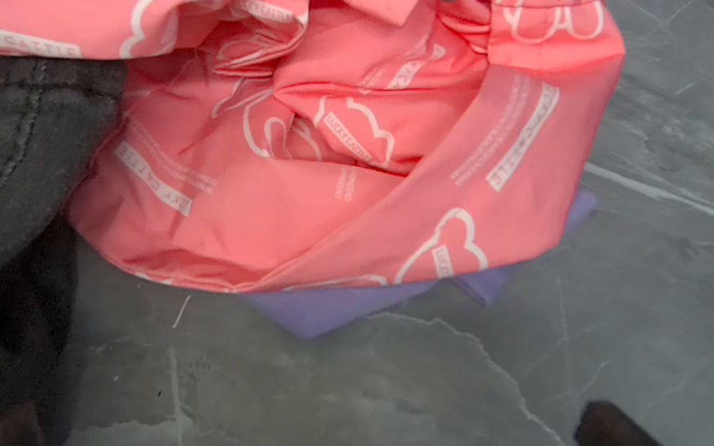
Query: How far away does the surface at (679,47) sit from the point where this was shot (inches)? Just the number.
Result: 11.0
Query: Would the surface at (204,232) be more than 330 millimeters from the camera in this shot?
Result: no
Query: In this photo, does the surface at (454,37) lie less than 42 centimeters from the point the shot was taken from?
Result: yes
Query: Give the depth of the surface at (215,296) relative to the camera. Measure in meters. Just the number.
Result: 0.195
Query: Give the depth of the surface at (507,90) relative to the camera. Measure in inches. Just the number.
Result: 6.1
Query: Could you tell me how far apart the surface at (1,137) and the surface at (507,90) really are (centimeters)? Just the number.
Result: 14.3
